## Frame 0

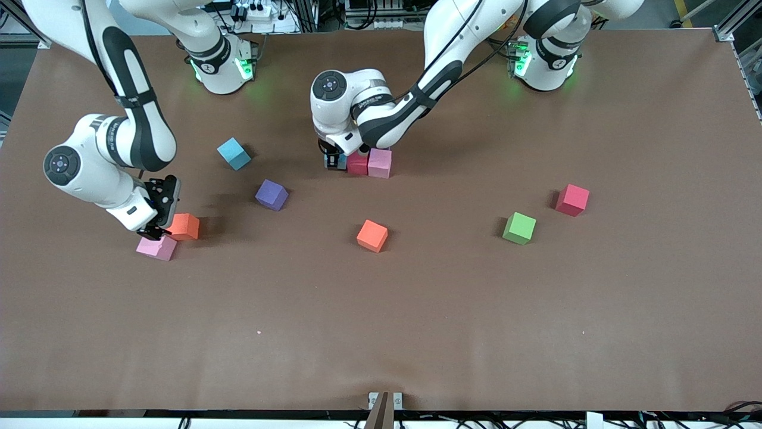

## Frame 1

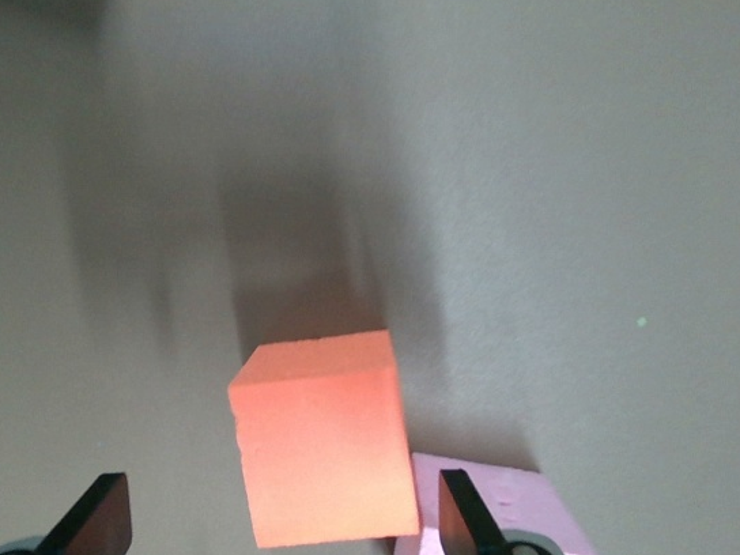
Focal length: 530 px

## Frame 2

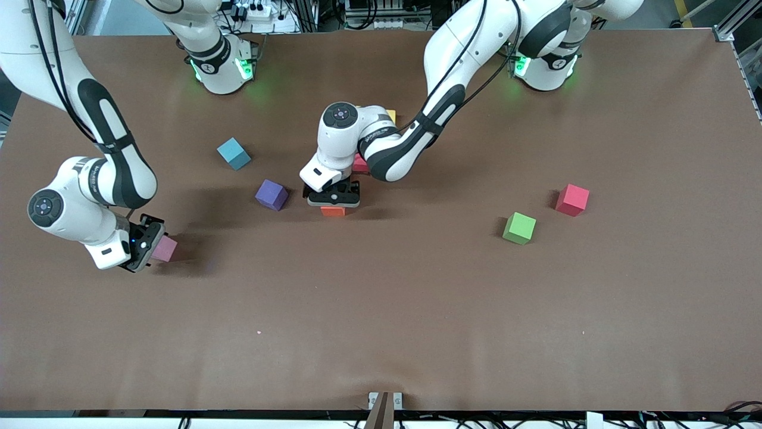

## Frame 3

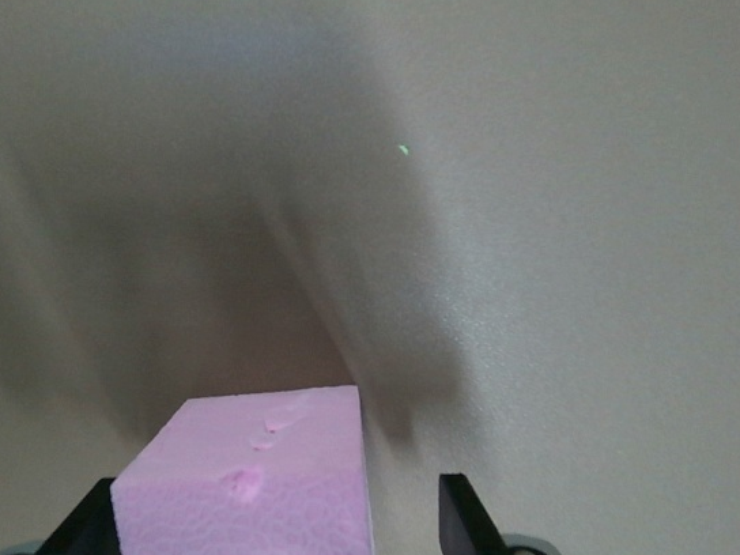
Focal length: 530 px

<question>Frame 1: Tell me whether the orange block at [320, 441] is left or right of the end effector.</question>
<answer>Right.</answer>
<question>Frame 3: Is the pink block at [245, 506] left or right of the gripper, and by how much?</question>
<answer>0.6 cm to the left.</answer>
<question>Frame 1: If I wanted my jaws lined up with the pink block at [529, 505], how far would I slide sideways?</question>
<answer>9.1 cm to the right.</answer>
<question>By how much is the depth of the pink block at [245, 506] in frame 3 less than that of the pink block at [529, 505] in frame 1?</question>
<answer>8.1 cm.</answer>
